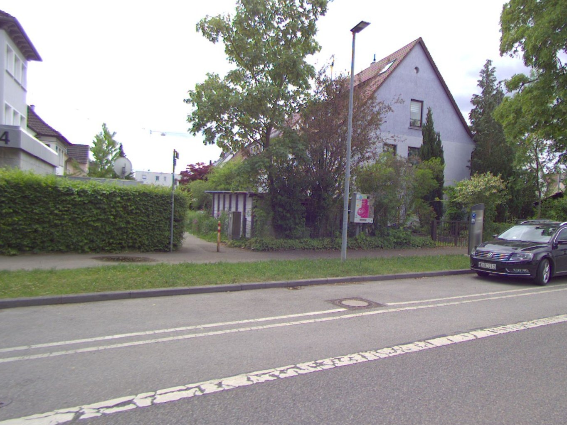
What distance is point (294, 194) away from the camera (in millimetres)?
14010

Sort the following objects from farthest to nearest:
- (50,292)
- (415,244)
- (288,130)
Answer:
1. (415,244)
2. (288,130)
3. (50,292)

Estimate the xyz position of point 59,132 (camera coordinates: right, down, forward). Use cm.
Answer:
(-1717, -586, 3217)

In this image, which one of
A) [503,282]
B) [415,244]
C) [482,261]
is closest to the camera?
[503,282]

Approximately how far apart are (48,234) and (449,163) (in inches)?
979

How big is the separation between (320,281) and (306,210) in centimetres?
703

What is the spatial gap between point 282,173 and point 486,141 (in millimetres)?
19407

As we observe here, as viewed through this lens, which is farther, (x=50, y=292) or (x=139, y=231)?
(x=139, y=231)

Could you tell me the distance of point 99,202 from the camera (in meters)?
11.0

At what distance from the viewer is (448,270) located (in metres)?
10.8

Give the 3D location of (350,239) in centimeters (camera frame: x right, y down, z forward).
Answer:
(250, 96, 1514)

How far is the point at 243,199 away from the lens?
17.5 m

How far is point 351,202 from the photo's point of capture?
1499 centimetres

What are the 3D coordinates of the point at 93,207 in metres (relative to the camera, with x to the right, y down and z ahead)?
(-4.98, -0.12, 10.94)

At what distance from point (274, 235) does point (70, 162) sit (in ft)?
155

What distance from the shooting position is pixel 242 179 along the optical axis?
1509 cm

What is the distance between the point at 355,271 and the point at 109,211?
673 centimetres

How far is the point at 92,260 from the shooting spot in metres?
9.36

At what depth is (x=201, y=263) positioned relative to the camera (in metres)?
9.50

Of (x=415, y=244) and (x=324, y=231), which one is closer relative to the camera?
(x=324, y=231)

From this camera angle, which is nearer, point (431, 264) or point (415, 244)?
point (431, 264)

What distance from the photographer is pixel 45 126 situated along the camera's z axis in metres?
32.2

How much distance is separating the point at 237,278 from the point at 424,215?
15469 millimetres
